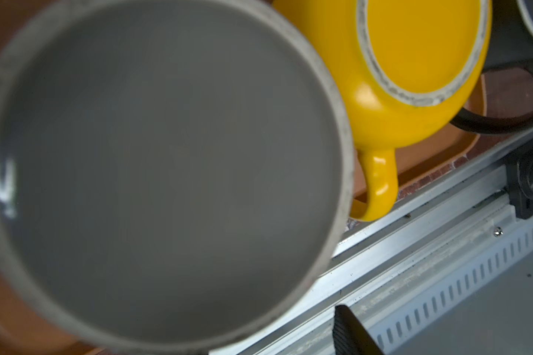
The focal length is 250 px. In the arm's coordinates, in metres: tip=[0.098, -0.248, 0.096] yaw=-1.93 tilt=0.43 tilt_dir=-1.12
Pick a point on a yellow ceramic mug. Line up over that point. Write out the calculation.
Yellow ceramic mug: at (393, 16)
Going straight down, the gripper lands at: (229, 230)
Gap right in the picture ≈ 0.037 m
Gap up in the picture ≈ 0.098 m
Picture right, in the arm's axes = (cos(yaw), sin(yaw)) = (cos(-1.93), sin(-1.93)) = (-0.352, -0.936)
Picture up, in the arm's axes = (-sin(yaw), cos(yaw)) = (0.936, -0.352)
Move = gap right × picture right + gap up × picture up = 0.037 × (-0.352, -0.936) + 0.098 × (0.936, -0.352) = (0.079, -0.069) m
New position = tip + move = (0.098, -0.248) + (0.079, -0.069) = (0.177, -0.317) m
Length of the move = √(0.079² + (-0.069)²) = 0.105 m
Lined up already (within 0.02 m)? 0.105 ≥ 0.02, so no
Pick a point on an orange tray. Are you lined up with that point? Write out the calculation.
Orange tray: at (435, 152)
Going straight down, the gripper lands at: (229, 230)
Gap right in the picture ≈ 0.176 m
Gap up in the picture ≈ 0.050 m
Picture right, in the arm's axes = (cos(yaw), sin(yaw)) = (cos(-1.93), sin(-1.93)) = (-0.352, -0.936)
Picture up, in the arm's axes = (-sin(yaw), cos(yaw)) = (0.936, -0.352)
Move = gap right × picture right + gap up × picture up = 0.176 × (-0.352, -0.936) + 0.050 × (0.936, -0.352) = (-0.015, -0.182) m
New position = tip + move = (0.098, -0.248) + (-0.015, -0.182) = (0.083, -0.430) m
Length of the move = √((-0.015)² + (-0.182)²) = 0.183 m
Lined up (within 0.02 m)? 0.183 ≥ 0.02, so no
